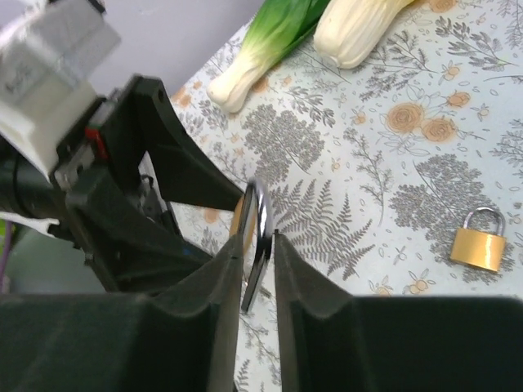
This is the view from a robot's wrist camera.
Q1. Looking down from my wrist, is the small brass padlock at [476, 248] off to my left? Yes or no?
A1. No

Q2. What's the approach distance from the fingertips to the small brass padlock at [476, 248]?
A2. About 6 cm

